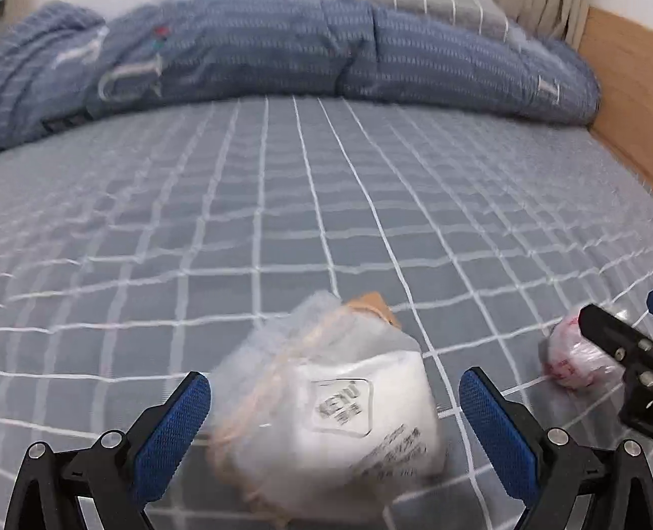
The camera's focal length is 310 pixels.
| estimated depth of the spot at pixel column 147, row 270 | 7.9 in |
| far object the spot at pixel column 112, row 142 vs the spot at pixel column 178, row 311 | the spot at pixel column 112, row 142 |
| the spot at pixel column 384, row 283 distance from lens | 8.1 in |
| camera depth of the spot at pixel column 557, row 199 | 13.6 in |
| the spot at pixel column 331, row 153 camera depth | 14.1 in |
